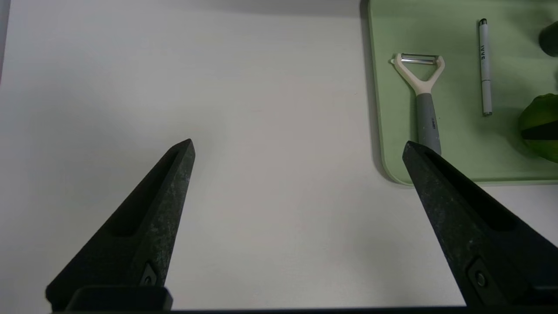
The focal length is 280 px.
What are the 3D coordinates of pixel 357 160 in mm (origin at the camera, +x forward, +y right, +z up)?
(338, 95, -2)

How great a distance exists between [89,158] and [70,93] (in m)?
0.079

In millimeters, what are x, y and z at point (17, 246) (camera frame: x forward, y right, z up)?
(279, -262, -87)

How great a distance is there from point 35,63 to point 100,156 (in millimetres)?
132

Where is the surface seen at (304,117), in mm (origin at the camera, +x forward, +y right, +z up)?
(339, 31, 50)

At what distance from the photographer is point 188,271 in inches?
11.58

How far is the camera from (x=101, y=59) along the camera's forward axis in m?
0.321

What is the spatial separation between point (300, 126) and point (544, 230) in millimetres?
336

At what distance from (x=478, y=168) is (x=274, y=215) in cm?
26.4

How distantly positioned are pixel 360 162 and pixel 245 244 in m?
0.164

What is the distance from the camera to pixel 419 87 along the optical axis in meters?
0.351

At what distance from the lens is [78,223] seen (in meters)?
0.289

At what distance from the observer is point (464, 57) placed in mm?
378

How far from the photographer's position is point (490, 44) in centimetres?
38.8

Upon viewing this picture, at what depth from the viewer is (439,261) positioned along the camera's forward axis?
329 mm

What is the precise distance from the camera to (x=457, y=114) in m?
0.362

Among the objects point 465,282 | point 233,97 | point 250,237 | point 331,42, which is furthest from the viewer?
point 331,42

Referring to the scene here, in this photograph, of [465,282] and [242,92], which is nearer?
[465,282]

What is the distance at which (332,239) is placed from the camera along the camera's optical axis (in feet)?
1.044

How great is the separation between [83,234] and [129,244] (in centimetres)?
28.3

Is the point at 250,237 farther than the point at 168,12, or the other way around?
the point at 168,12

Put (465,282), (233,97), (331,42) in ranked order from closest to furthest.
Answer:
(465,282) → (233,97) → (331,42)

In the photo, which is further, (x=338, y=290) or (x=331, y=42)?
(x=331, y=42)
